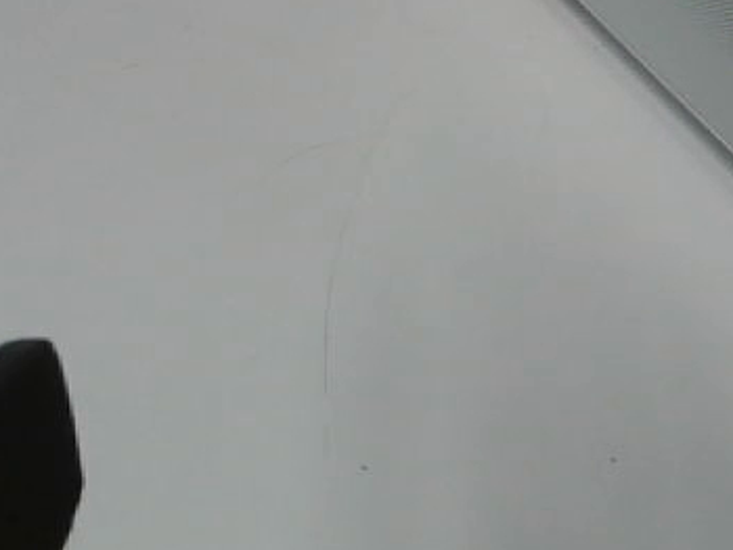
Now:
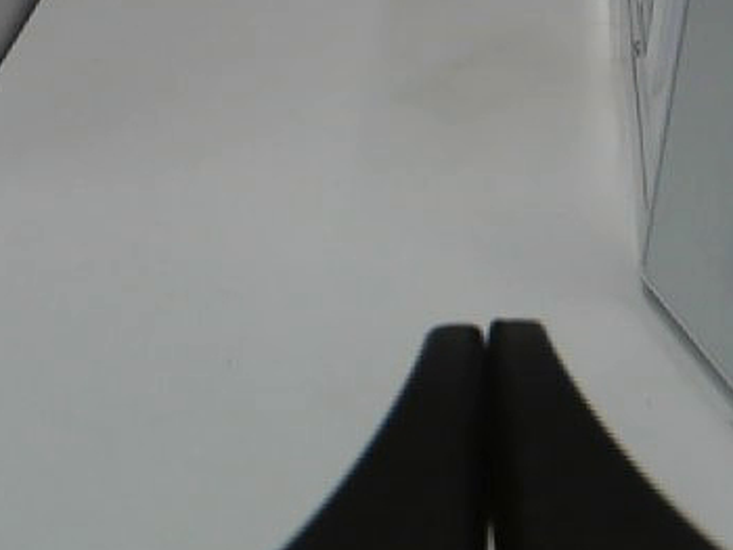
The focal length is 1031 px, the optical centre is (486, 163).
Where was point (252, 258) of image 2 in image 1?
out of view
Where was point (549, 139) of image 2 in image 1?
out of view
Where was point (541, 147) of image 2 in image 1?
out of view
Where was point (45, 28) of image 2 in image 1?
out of view
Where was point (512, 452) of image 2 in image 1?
on the gripper
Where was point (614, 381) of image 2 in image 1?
[503, 25]
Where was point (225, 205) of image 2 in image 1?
out of view
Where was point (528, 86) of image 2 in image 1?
out of view
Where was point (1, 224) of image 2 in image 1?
out of view
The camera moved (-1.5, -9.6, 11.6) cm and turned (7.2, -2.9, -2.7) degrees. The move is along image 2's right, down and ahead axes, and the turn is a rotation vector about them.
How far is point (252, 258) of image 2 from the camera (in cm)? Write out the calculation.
In image 1: out of view, so can't triangulate
Depth ≈ 49.6 cm
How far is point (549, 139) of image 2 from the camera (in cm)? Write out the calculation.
In image 1: out of view, so can't triangulate
Depth ≈ 55.8 cm
